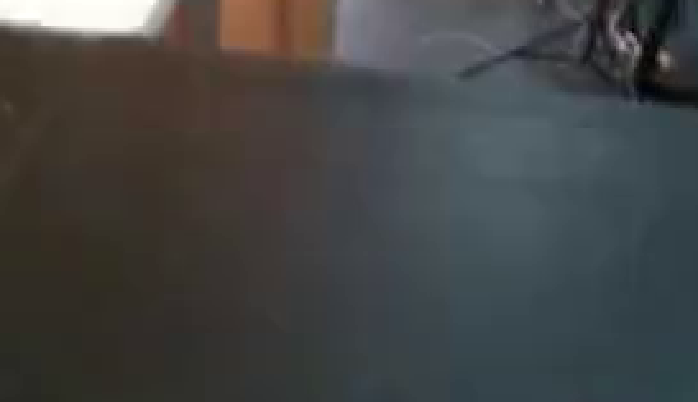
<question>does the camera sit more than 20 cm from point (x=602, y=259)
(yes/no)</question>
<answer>yes</answer>
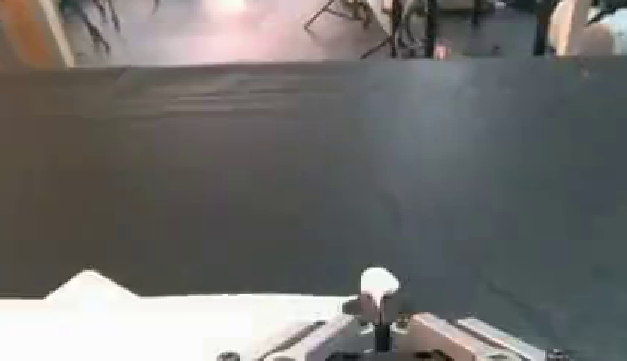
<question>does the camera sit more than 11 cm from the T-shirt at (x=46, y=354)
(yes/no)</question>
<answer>yes</answer>
